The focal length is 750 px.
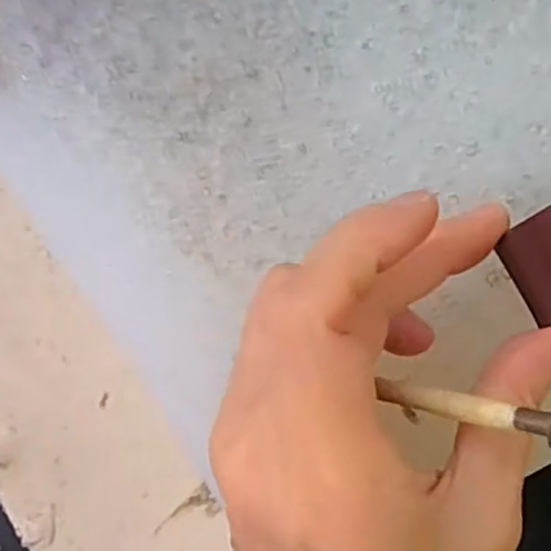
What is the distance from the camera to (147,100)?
217mm

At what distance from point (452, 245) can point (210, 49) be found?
8.8cm

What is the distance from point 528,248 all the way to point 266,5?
95 millimetres

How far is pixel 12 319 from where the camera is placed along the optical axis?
0.26 m

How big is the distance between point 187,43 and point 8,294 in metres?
0.11

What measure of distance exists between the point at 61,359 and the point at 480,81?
0.16 m

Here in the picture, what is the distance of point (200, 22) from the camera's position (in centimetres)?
21.1

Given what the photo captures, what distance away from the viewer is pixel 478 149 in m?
0.20

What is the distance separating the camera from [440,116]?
19.7 centimetres

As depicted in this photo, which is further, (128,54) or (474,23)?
(128,54)

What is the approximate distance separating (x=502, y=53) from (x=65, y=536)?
0.689 ft

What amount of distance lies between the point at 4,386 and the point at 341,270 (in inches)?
6.52

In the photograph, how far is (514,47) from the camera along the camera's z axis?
19.0 cm

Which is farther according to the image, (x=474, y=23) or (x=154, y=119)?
(x=154, y=119)

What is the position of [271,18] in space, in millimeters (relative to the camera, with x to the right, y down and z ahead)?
(0, -68, 206)

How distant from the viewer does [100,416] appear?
254 mm

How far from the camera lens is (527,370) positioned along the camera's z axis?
0.18 meters

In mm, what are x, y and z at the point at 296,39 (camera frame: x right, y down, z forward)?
(6, -63, 205)

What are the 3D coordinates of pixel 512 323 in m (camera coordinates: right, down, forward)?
(0.064, 0.013, 0.196)

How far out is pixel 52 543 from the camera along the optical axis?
0.27 metres
